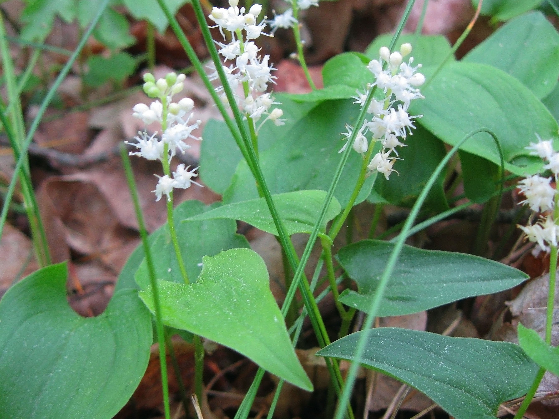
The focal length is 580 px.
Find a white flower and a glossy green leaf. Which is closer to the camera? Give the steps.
White flower: pixel (538, 193), depth: about 11.6 cm
Glossy green leaf: pixel (419, 277), depth: about 14.1 cm
Comparison: 11.6 < 14.1
Answer: white flower
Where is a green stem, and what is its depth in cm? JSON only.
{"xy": [355, 191], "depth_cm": 13.7}
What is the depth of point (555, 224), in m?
0.119
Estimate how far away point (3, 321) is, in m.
0.144
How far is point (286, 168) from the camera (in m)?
0.170
